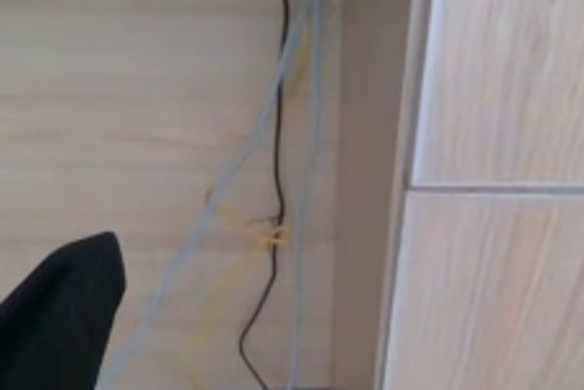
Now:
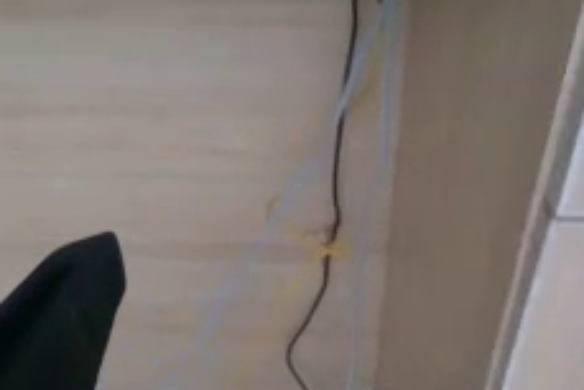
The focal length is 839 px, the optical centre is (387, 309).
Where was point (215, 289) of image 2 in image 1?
[163, 279]
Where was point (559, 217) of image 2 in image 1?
[414, 187]
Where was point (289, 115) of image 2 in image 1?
[225, 104]
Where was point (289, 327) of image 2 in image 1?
[239, 318]
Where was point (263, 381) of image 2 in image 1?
[215, 371]
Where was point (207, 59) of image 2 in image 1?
[140, 48]
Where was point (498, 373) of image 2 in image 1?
[388, 349]
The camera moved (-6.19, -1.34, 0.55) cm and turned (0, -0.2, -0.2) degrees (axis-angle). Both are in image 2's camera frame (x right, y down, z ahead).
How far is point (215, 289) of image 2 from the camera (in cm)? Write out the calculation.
Match in image 1: (163, 279)
Lens distortion: small
With the camera's turn undone = (163, 279) rotated by (0, 0.2, 0.2) degrees = (166, 278)
Disparity in x = 166 - 215 = -49 px
Pixels from centre = 166 - 387 = -221 px
Depth = (focal length · move right - pixels from centre · move ahead) / disparity = (839 · (-6.19) - (-221) · 0.55) / (-49) = (-5193.41 - (-121.55)) / (-49) = -5071.86 / (-49) = 103.5 cm
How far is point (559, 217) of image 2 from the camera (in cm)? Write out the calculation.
Match in image 1: (414, 187)
Lens distortion: small
With the camera's turn undone = (414, 187) rotated by (0, 0.2, 0.2) degrees = (417, 187)
Disparity in x = 417 - 559 = -142 px
Pixels from centre = 417 - 387 = 30 px
Depth = (focal length · move right - pixels from centre · move ahead) / disparity = (839 · (-6.19) - 30 · 0.55) / (-142) = (-5193.41 - 16.5) / (-142) = -5209.91 / (-142) = 36.7 cm
